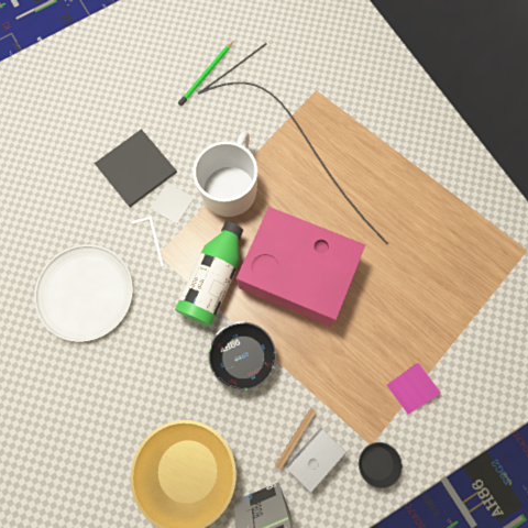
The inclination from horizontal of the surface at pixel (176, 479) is 0°.
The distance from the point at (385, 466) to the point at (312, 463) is 9.9cm.
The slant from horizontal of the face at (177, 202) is 0°.
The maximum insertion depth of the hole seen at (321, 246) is 1.2cm.
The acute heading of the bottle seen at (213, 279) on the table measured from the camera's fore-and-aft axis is 26°.
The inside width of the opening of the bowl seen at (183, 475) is 12.6cm.
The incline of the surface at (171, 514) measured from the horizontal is 52°.
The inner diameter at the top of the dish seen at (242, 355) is 8.8cm.
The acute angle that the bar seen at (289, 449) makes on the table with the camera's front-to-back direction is 36°.
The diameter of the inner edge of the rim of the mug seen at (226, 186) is 8.2cm.
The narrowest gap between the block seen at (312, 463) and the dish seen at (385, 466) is 1.8cm.
